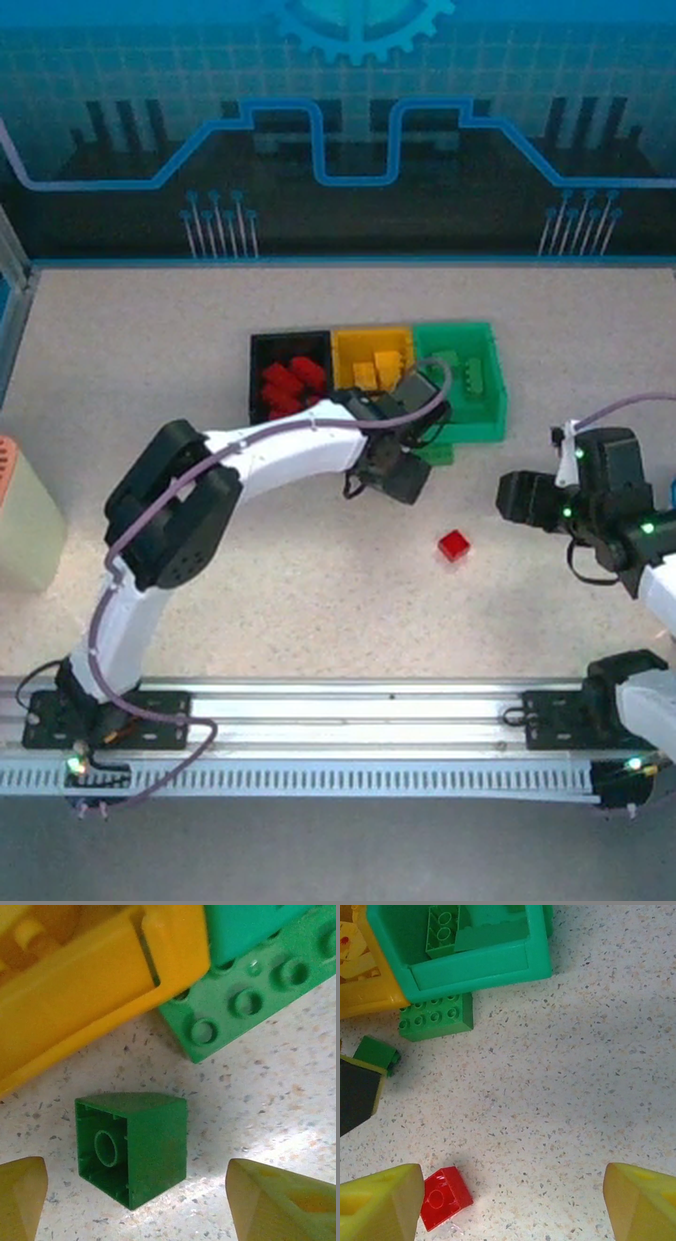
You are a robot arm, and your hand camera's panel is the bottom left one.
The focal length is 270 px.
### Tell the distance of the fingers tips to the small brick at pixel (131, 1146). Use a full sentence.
Measured from the fingertips, the small brick at pixel (131, 1146) is 0.014 m away.

